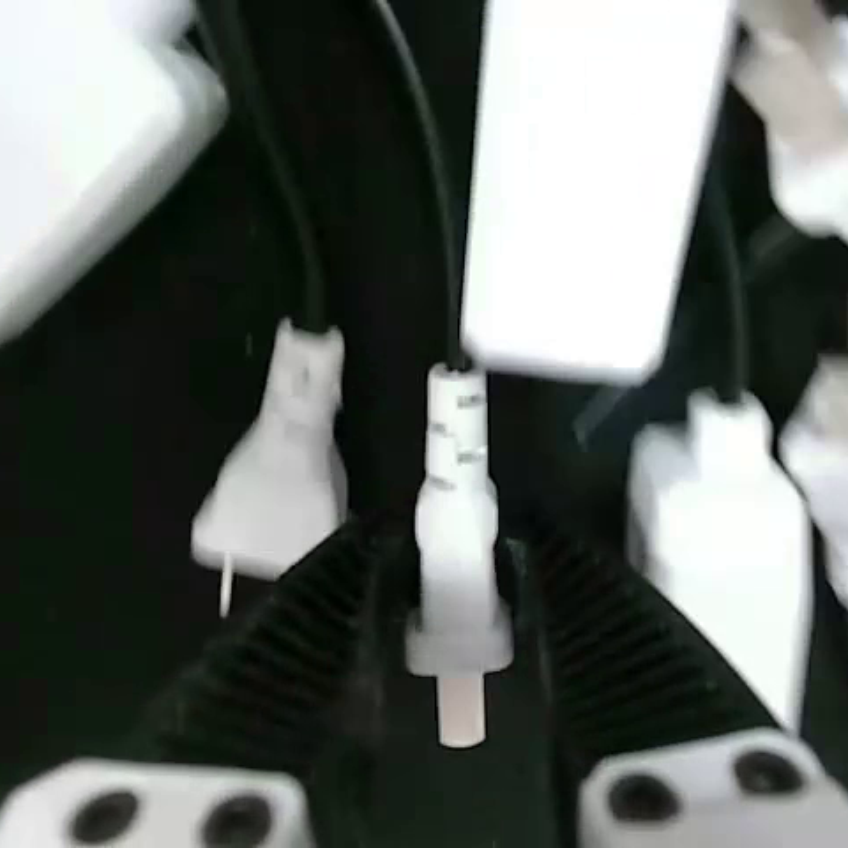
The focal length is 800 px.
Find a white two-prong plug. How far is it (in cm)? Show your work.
Pixel: (274, 504)
Edge pixels: (232, 451), (347, 502)
Span in the image = sqrt((347 - 232)^2 + (502 - 451)^2) = 126 px
Physical span: about 1.9 cm
Distance from the camera = focal length * physical span / span in the image = 800 * 1.9 / 126 = 12.1 cm
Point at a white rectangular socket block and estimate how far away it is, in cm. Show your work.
Pixel: (601, 89)
Edge pixels: (474, 175), (696, 193)
Span in the image = sqrt((696 - 474)^2 + (193 - 175)^2) = 223 px
Physical span: about 2.3 cm
Distance from the camera = focal length * physical span / span in the image = 800 * 2.3 / 223 = 8.3 cm
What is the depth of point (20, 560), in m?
0.143
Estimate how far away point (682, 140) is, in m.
0.081
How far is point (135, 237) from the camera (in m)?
0.113
